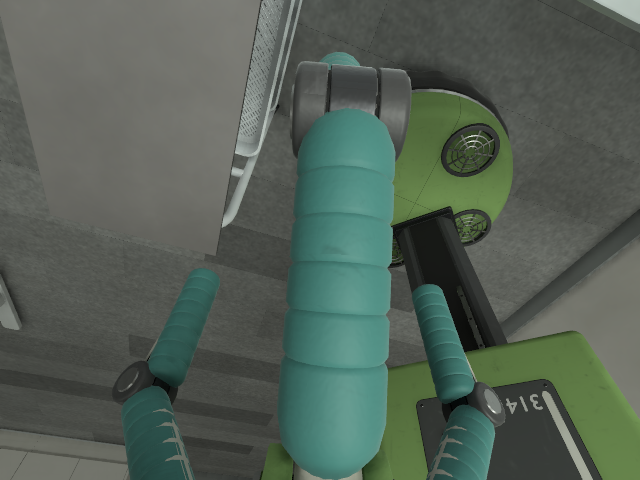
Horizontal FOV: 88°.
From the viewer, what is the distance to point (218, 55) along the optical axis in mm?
332

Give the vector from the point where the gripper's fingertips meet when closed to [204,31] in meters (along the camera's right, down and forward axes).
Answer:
(-0.113, -0.200, 0.188)

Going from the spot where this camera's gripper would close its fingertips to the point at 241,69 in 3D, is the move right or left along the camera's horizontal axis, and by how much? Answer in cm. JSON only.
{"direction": "left", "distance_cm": 8.2}

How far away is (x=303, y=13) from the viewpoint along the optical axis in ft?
2.74

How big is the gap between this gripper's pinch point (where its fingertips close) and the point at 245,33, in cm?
28.3

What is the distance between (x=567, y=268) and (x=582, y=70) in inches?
32.57

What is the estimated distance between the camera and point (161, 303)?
1616mm

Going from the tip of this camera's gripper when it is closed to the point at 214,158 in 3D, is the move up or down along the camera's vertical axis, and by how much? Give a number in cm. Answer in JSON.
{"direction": "up", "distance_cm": 9.8}

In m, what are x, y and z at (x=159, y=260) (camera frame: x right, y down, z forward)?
(-0.694, 0.089, 1.422)

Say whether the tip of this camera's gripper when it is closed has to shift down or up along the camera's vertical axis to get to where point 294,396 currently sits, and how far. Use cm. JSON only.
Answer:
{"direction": "down", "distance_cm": 2.0}

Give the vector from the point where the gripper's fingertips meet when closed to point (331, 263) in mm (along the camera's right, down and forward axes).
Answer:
(1, 5, -92)

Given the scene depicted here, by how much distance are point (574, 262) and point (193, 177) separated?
1.55m

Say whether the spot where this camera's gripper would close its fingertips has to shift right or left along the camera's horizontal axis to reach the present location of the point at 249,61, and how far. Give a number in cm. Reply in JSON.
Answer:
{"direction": "left", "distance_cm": 7.3}

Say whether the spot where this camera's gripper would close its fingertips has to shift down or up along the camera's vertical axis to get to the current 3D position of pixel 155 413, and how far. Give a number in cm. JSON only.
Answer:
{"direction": "down", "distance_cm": 5.3}

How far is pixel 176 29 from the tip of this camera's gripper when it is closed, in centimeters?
30.9

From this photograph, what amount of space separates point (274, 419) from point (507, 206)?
222.4 centimetres

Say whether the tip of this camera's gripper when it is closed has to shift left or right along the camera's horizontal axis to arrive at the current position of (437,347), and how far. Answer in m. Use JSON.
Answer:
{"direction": "right", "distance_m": 0.043}

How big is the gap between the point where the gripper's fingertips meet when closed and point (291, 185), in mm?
1053

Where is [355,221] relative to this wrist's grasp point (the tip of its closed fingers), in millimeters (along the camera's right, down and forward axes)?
(3, 0, -92)

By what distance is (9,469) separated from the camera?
2.57 m
